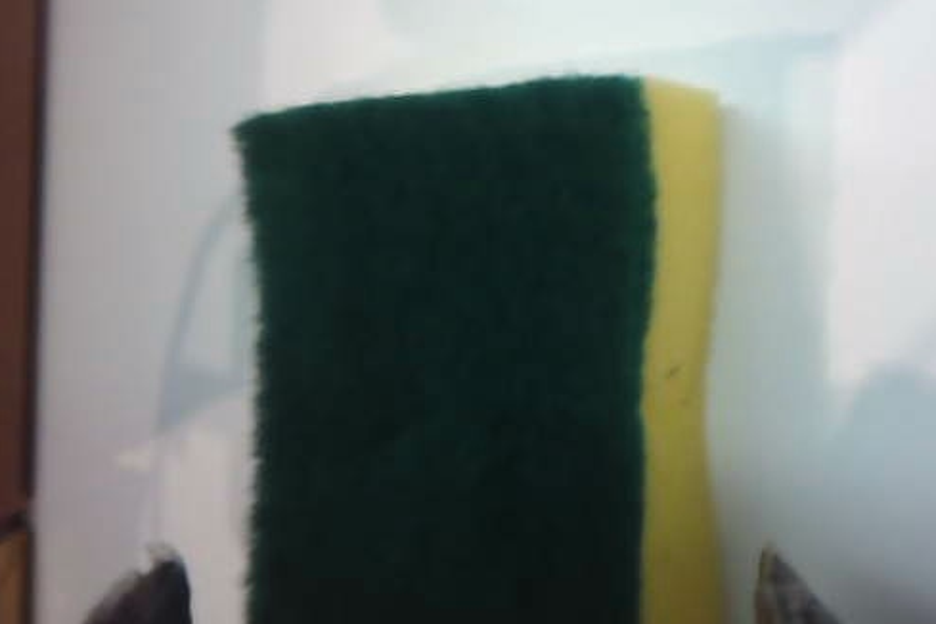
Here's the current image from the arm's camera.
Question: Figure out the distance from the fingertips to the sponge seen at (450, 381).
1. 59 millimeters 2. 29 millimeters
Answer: 2

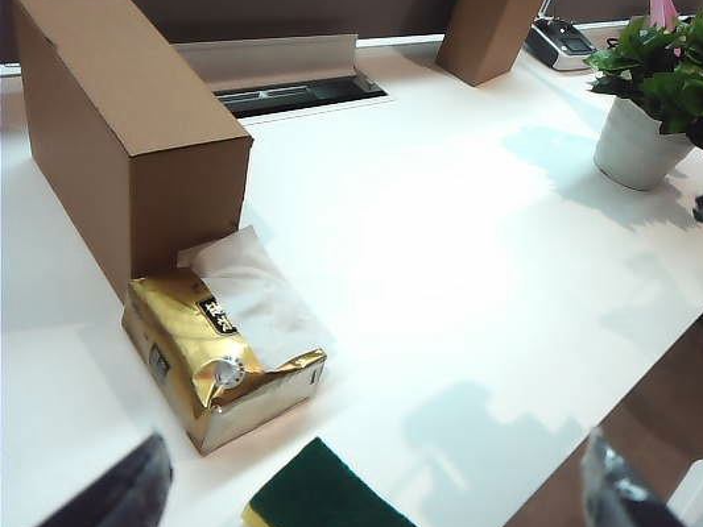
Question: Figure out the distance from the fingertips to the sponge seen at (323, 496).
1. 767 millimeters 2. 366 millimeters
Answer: 2

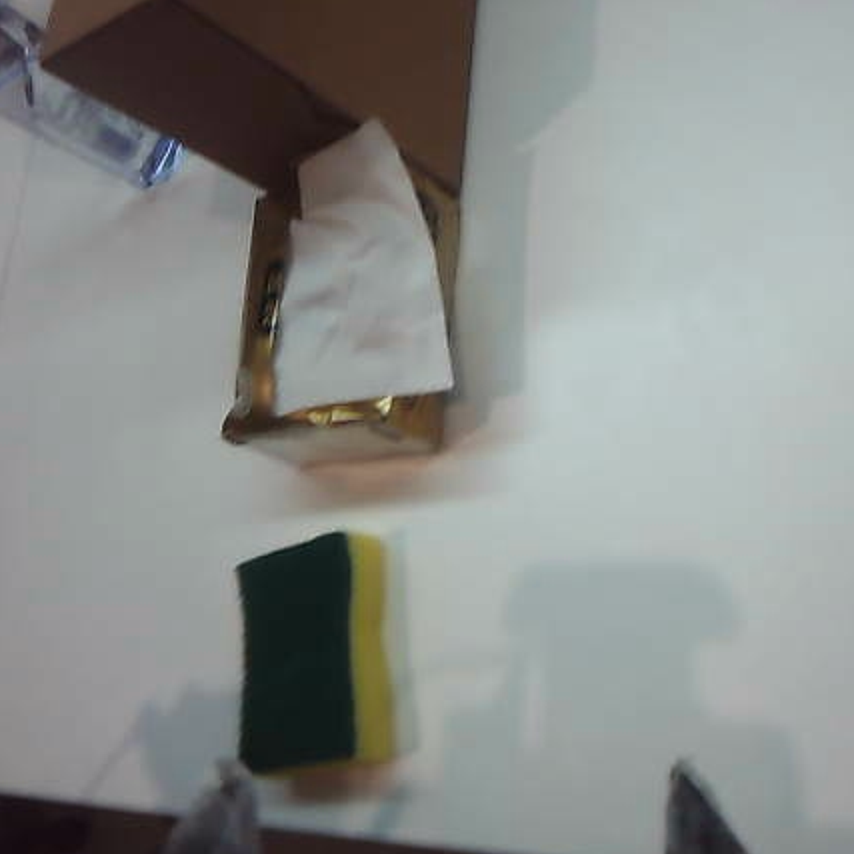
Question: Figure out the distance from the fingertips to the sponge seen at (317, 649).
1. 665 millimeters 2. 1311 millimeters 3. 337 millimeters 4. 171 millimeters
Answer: 3

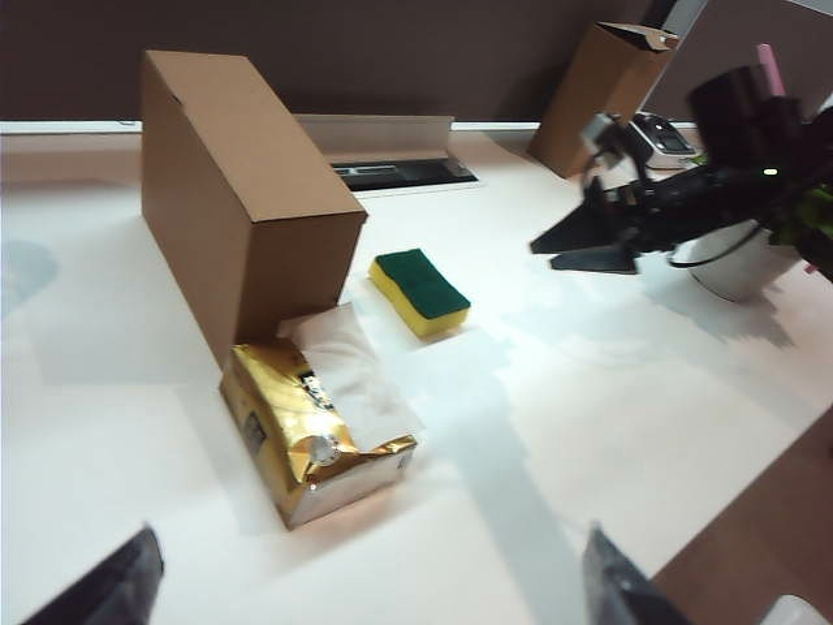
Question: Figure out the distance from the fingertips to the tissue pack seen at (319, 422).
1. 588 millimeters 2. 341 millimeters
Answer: 2

